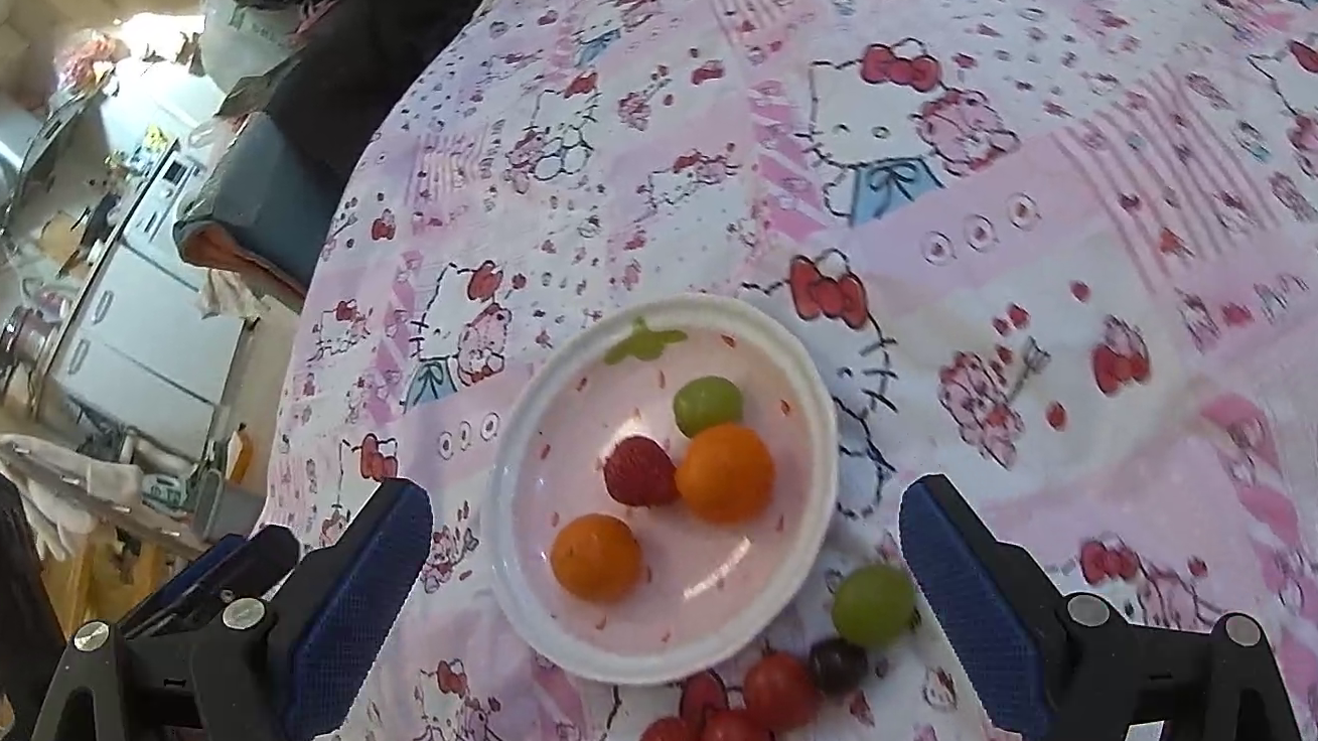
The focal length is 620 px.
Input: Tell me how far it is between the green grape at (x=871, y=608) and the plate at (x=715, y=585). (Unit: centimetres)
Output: 8.7 cm.
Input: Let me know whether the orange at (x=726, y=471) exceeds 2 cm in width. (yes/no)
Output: Yes.
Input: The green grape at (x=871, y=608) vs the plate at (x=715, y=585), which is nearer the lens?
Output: The green grape.
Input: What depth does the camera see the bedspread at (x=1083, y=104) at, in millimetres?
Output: 245 mm.
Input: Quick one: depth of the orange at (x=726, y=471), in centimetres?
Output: 25.5 cm.
